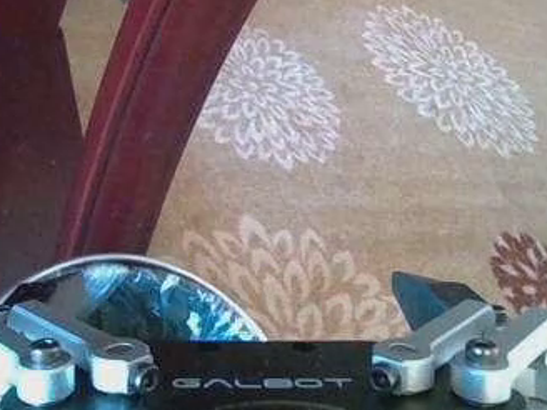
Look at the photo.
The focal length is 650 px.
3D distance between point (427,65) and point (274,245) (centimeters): 68.9
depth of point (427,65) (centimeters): 138.0
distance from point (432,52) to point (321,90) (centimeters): 41.1
